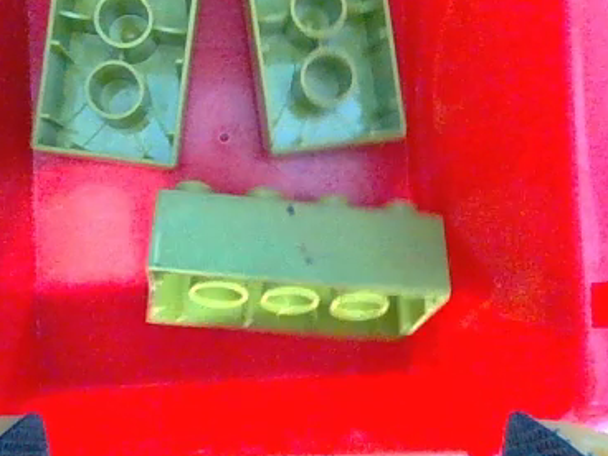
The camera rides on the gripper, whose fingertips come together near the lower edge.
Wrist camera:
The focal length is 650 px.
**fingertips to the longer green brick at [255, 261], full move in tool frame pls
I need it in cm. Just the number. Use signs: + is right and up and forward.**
[-0.5, +0.5, +4.6]

